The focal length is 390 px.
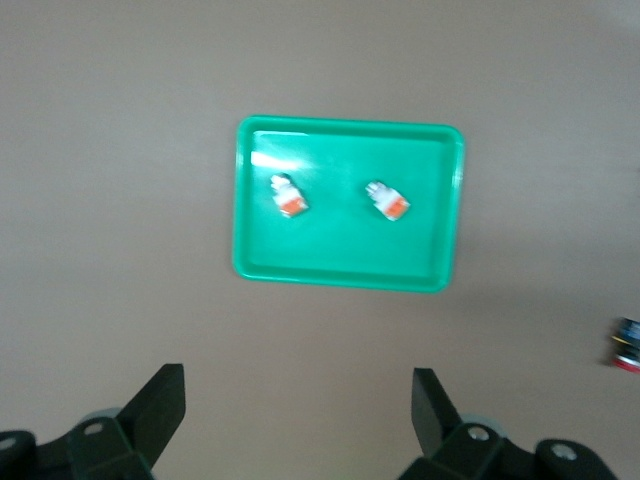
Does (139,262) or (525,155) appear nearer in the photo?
(525,155)

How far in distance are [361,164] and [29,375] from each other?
679mm

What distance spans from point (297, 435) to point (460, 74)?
64.6cm

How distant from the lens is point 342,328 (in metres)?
0.641

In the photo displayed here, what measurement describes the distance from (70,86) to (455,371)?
77.2cm

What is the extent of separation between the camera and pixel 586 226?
603 mm

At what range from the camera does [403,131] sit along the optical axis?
57.8 cm

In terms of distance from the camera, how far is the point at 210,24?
584 mm

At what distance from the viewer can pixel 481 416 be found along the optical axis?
652mm

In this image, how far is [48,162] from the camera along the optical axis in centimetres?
62.2

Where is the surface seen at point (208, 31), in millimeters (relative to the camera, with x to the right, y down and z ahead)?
(-174, -324, 585)

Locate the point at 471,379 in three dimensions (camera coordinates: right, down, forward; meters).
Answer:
(0.248, 0.226, 0.644)

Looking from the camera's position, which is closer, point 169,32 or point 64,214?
point 169,32

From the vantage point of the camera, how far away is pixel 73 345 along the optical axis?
0.664 meters

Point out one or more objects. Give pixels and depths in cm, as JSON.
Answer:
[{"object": "green tray", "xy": [340, 255], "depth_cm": 62.4}]

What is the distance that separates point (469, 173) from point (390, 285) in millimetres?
212

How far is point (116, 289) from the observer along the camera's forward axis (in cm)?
64.7
